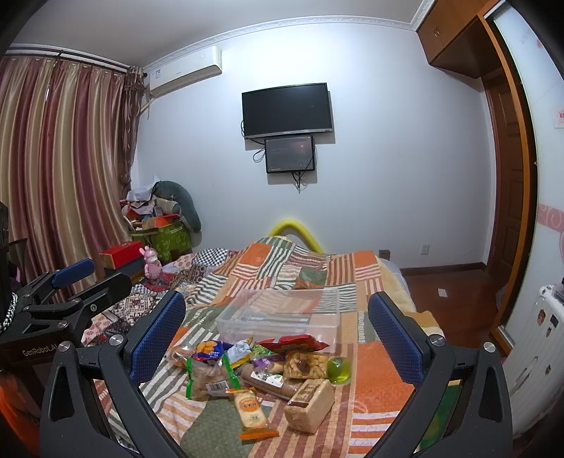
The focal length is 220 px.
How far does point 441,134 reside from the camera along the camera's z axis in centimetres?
136.3

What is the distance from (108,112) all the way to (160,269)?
1.747 metres

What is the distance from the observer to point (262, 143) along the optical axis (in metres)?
1.734

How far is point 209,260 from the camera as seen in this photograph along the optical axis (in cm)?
131.3

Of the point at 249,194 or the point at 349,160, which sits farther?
the point at 249,194

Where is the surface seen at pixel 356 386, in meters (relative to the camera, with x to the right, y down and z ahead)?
(0.134, 0.252, 0.278)

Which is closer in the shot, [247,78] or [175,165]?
[247,78]

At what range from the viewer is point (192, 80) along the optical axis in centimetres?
165.9

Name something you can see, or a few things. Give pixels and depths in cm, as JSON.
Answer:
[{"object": "red chip bag", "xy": [292, 343], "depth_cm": 31.1}, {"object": "green jelly cup", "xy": [339, 370], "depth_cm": 30.6}, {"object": "wooden floor", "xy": [450, 284], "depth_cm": 143.6}]

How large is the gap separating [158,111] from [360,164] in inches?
82.80

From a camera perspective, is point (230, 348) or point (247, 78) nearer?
point (230, 348)

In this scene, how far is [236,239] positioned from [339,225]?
0.940m

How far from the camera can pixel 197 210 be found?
2012mm

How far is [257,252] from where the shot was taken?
41.98 inches

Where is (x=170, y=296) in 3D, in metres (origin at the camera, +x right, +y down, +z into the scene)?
(-0.055, 0.033, 0.102)

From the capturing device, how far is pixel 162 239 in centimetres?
165.2

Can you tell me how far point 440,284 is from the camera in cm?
148.0

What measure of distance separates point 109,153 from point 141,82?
963 millimetres
